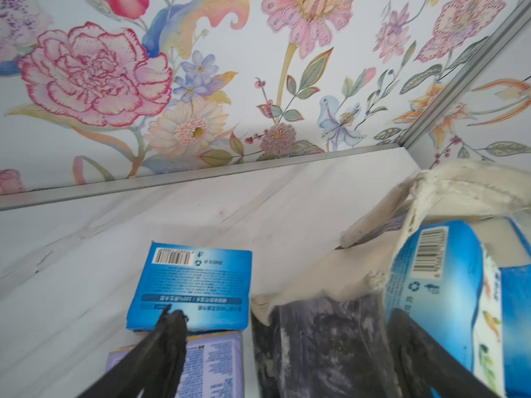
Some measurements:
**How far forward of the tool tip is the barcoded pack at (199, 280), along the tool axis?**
14.1 cm.

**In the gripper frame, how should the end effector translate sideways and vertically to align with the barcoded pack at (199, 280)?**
Left: 11.0 cm / down: 12.5 cm.

